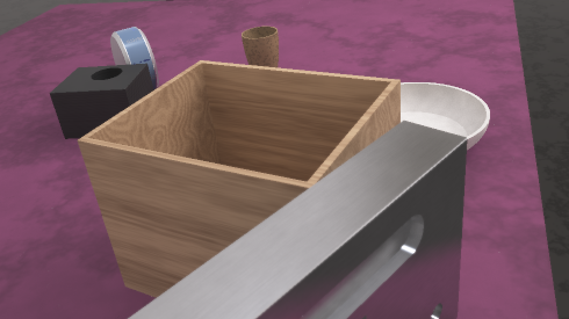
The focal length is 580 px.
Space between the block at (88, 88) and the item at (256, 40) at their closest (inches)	5 inches
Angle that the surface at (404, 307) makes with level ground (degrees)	90 degrees
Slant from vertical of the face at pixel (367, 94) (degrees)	0 degrees
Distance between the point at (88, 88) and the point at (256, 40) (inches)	8 inches
